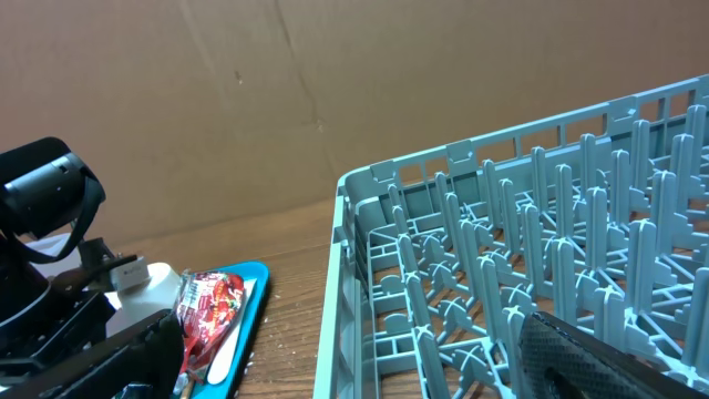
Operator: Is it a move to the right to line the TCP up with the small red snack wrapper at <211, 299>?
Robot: no
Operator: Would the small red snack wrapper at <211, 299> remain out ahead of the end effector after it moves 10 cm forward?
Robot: yes
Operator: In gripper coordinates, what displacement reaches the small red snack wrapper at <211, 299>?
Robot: 15.6 cm left; 19.5 cm down; 24.0 cm forward
